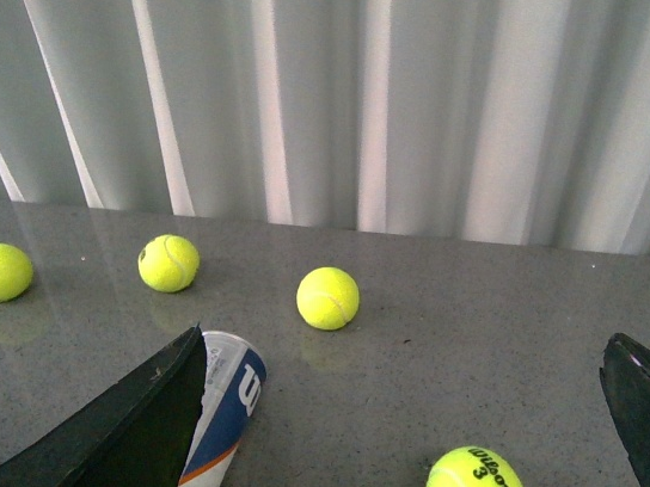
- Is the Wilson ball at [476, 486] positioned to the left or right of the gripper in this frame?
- Right, judging by the image.
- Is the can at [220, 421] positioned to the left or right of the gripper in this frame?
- Left, judging by the image.
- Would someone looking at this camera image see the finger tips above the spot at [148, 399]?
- Yes.
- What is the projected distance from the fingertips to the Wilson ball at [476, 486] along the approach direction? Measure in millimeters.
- About 103 mm along the axis.
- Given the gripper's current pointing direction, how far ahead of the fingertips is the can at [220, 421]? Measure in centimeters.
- Still 15.1 cm.
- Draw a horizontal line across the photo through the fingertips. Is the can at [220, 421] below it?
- Yes.
